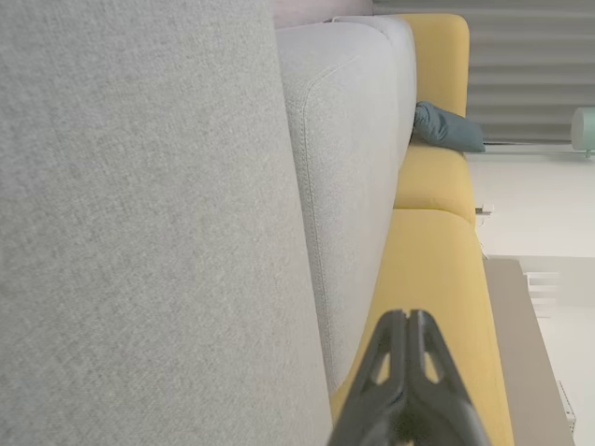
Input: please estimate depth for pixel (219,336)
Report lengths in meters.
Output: 0.265 meters.
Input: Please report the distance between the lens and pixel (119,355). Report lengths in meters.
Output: The camera is 0.194 meters from pixel (119,355).
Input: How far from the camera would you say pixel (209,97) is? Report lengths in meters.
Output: It's about 0.272 meters away.
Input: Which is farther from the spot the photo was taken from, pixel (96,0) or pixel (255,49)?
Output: Farther: pixel (255,49)
